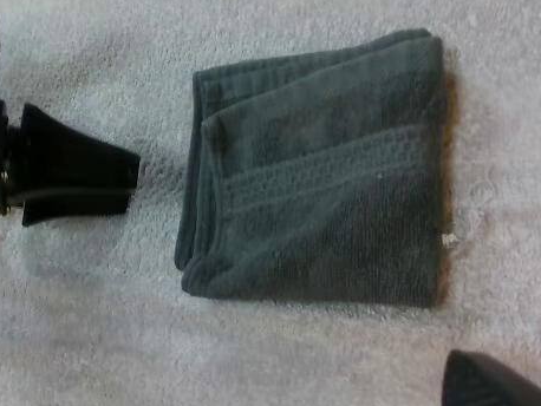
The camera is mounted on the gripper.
Q: What's the range from the camera to the folded towel, in centimetres?
A: Approximately 40.4 cm.
Q: Could you tell me whether the folded towel would fit into a gap 7 cm wide? Answer yes or no.
A: No
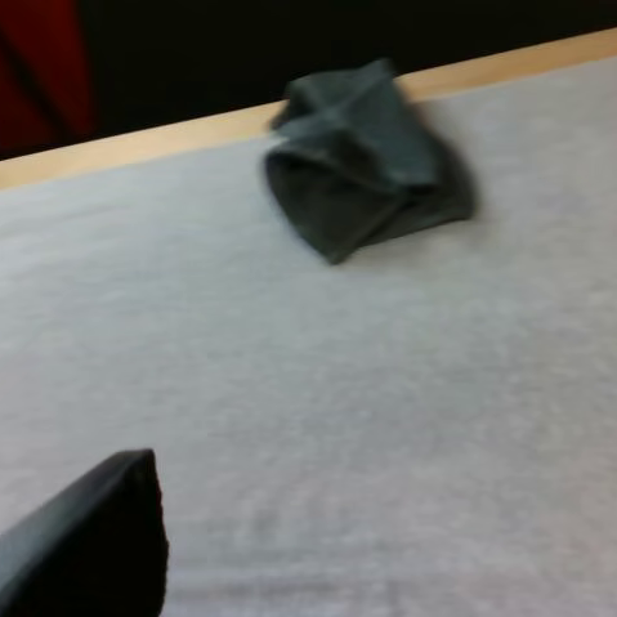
Q: What's the range from the camera to the crumpled towel, in centimetres?
A: Approximately 60.7 cm.
Q: Could you tell me whether the crumpled towel would fit into a gap 30 cm wide? Answer yes or no.
A: Yes
